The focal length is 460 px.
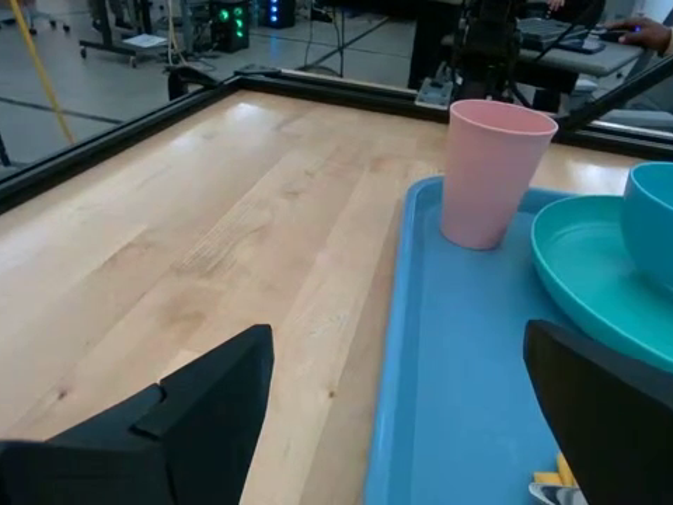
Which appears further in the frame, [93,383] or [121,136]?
[121,136]

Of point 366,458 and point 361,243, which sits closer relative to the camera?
point 366,458

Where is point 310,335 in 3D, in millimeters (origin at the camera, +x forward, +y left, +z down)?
(290, 16, 53)

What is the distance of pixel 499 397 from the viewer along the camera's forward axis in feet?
0.849

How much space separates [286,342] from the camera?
282 mm

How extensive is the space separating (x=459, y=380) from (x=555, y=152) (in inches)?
19.39

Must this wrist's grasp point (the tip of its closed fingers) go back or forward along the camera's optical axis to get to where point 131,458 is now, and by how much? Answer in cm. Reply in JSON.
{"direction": "back", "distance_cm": 5.6}

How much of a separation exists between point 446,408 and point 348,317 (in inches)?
3.53

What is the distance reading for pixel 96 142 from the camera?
0.471 meters

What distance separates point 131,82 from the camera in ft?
11.725

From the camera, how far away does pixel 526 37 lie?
3.150ft

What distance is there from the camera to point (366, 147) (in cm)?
57.4

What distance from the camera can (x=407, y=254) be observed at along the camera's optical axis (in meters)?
0.325

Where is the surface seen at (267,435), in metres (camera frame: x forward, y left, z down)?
(0.229, 0.035, 0.092)

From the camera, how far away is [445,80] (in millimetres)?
797

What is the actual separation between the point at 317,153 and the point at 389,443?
39.7cm

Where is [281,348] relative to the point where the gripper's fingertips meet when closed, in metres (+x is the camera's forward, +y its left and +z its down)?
(0.170, 0.048, 0.038)

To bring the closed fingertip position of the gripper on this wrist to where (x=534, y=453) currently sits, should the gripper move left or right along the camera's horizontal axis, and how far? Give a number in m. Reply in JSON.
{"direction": "right", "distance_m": 0.089}

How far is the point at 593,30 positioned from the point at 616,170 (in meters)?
0.735

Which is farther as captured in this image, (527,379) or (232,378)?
(527,379)

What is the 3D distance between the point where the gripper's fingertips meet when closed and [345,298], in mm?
216

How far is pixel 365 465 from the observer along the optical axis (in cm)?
22.0

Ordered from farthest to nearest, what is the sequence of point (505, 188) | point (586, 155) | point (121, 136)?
point (586, 155), point (121, 136), point (505, 188)

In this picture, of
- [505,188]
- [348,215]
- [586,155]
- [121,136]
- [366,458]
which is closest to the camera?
[366,458]

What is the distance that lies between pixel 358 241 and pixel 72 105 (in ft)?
10.913

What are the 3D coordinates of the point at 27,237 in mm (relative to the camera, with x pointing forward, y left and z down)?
(349, 233, -11)

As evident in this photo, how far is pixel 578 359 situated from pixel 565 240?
1.153 feet
